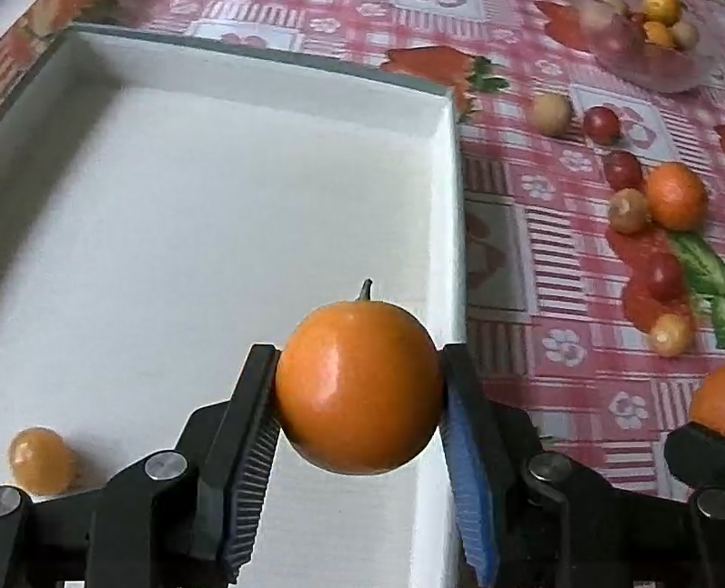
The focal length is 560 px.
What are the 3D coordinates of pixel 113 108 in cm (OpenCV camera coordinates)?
(-13.2, -9.4, 26.2)

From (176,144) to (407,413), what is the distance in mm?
207

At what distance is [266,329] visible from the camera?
0.702ft

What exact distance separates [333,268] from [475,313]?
0.063m

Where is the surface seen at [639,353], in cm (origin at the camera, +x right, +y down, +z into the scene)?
(12.7, 3.1, 23.8)

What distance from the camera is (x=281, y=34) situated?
12.86 inches

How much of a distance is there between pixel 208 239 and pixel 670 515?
203 mm

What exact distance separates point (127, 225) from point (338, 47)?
0.598 feet

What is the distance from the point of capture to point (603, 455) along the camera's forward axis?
8.21 inches

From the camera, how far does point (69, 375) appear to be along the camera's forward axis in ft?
0.616

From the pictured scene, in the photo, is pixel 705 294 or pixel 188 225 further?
pixel 705 294

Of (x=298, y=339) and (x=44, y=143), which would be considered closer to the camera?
(x=298, y=339)

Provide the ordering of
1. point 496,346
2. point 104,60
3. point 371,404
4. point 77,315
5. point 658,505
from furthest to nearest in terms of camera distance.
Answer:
point 104,60 > point 496,346 > point 77,315 > point 371,404 > point 658,505

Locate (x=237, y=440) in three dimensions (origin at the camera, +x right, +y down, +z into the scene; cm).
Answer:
(-2.0, 2.5, 9.0)

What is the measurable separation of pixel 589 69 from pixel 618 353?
0.769ft

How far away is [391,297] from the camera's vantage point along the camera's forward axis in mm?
232

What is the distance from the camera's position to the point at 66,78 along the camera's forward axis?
0.255m

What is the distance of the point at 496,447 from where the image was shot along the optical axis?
0.088 m

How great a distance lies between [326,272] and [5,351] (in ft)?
0.445

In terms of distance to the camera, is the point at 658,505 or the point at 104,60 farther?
the point at 104,60

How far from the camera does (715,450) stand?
12.4cm

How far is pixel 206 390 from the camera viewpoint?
196 mm

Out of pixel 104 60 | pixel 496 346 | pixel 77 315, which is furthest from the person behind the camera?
pixel 104 60
